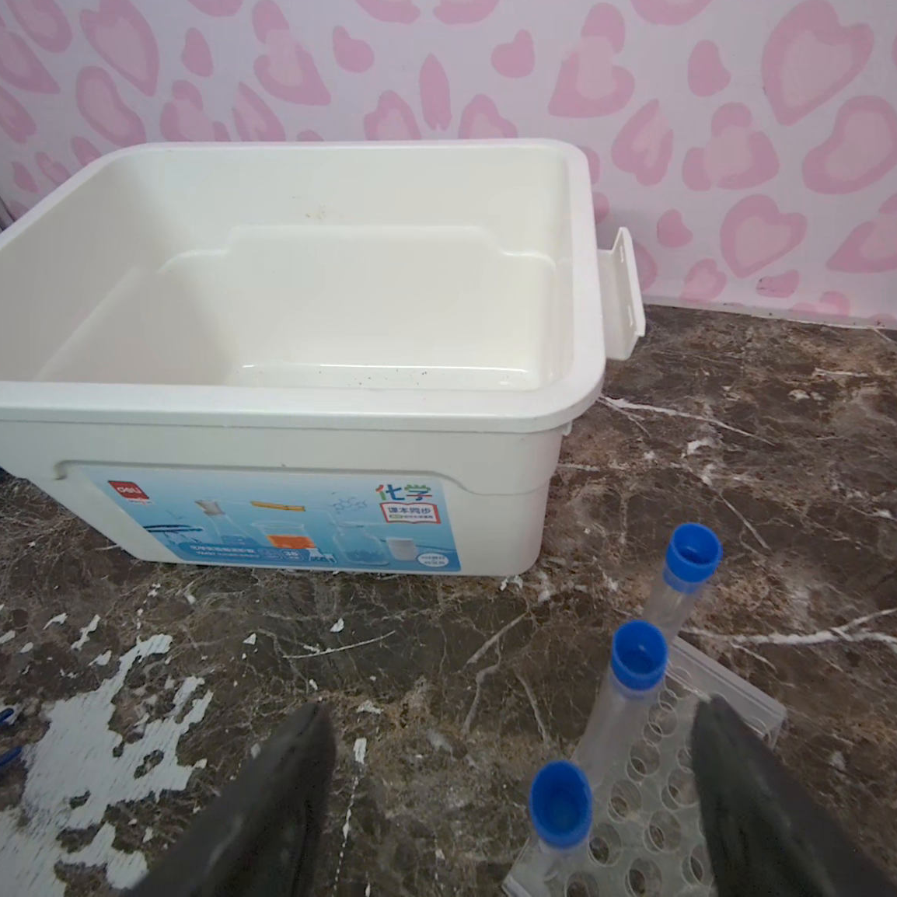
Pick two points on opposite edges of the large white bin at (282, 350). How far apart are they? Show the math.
Physical span ~ 25.9 cm
Edges: (239, 144), (239, 564)
Apparent span = 564 - 144 = 420 px
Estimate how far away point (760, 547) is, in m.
0.346
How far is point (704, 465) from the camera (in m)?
0.390
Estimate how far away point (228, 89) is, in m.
0.502
